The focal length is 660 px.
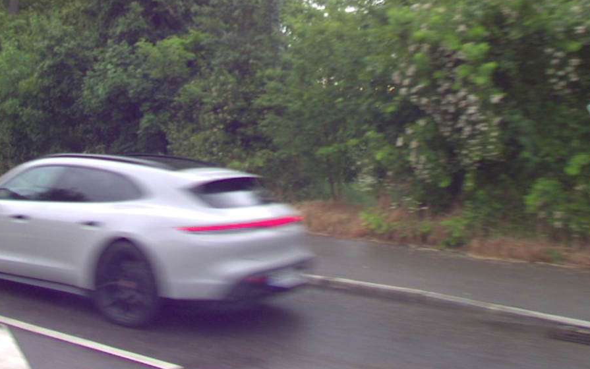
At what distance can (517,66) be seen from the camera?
10255 millimetres

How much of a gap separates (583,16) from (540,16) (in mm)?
667

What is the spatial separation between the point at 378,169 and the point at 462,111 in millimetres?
2062

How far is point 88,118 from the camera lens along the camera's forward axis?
59.5 ft

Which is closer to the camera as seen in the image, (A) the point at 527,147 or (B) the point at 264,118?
(A) the point at 527,147

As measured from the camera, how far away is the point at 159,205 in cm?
538

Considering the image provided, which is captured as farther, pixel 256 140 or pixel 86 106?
pixel 86 106

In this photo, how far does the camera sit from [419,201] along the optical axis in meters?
11.2

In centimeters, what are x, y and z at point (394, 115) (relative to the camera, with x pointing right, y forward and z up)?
(163, 1159, 115)

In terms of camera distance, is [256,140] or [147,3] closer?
[256,140]

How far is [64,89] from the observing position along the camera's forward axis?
18.0 metres

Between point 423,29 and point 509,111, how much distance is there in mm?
2091

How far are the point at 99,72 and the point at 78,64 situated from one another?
127cm

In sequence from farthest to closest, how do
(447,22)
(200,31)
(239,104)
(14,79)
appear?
(14,79) > (200,31) > (239,104) > (447,22)

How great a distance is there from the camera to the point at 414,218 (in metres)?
11.2

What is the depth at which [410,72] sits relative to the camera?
10150mm

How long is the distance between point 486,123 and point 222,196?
5.67 metres

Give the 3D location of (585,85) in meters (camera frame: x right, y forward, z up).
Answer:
(4.05, 10.26, 1.40)

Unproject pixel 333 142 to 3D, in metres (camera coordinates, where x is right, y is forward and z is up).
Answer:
(0.70, 13.14, 0.80)

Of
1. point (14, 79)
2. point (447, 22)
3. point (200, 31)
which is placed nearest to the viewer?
point (447, 22)

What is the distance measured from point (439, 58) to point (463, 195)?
2.38m

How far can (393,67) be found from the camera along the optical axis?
35.6 feet

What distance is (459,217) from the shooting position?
10934mm
